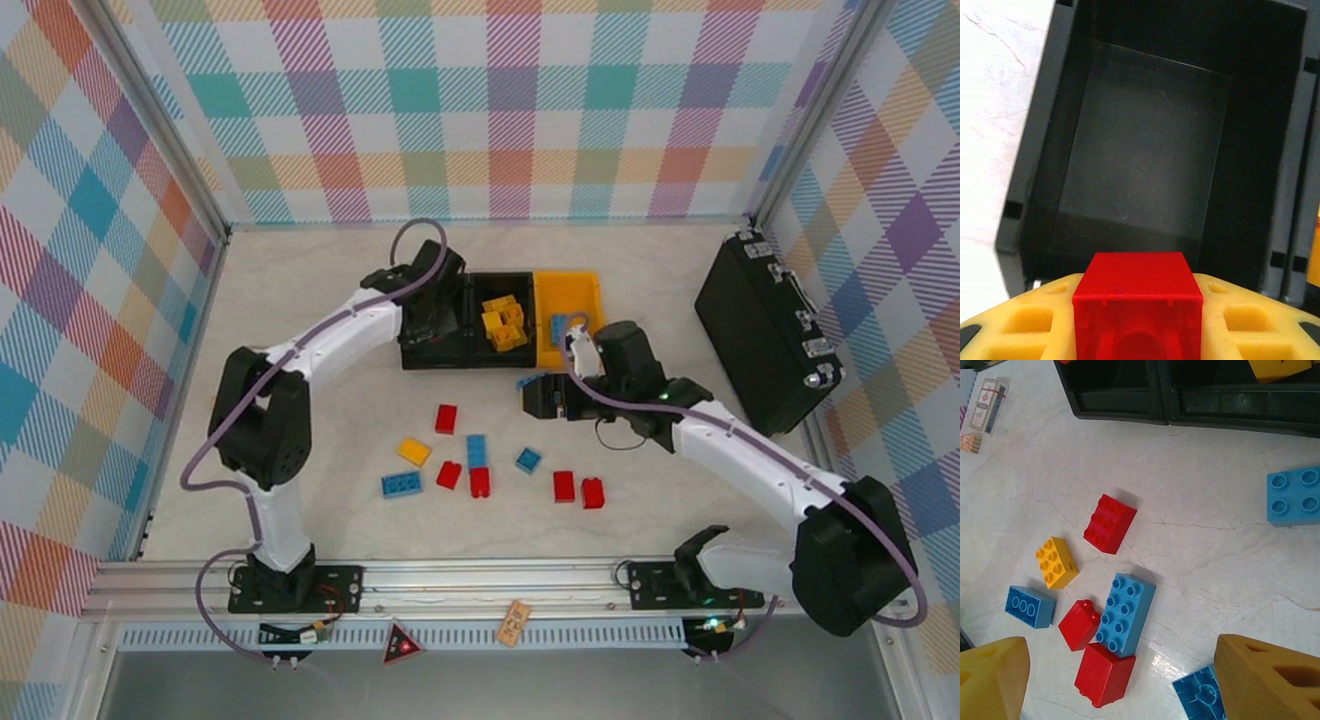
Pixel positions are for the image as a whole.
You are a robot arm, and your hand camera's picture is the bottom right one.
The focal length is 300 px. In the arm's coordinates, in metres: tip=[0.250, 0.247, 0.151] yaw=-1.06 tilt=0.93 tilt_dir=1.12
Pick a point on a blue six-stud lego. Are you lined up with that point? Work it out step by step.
Blue six-stud lego: pixel (1314, 493)
Where the gripper would land, going straight down: (1245, 632)
Gap right in the picture: about 0.054 m
Gap up in the picture: about 0.080 m
Picture right, in the arm's axes = (cos(yaw), sin(yaw)) = (cos(-1.06), sin(-1.06)) = (0.489, -0.872)
Picture up, in the arm's axes = (-sin(yaw), cos(yaw)) = (0.872, 0.489)
Move = gap right * picture right + gap up * picture up = 0.054 * (0.489, -0.872) + 0.080 * (0.872, 0.489) = (0.096, -0.008) m
New position = tip + move = (0.250, 0.247) + (0.096, -0.008) = (0.346, 0.239) m
Length of the move = sqrt(0.096^2 + (-0.008)^2) = 0.096 m
Lined up (within 0.02 m)? 0.096 >= 0.02, so no
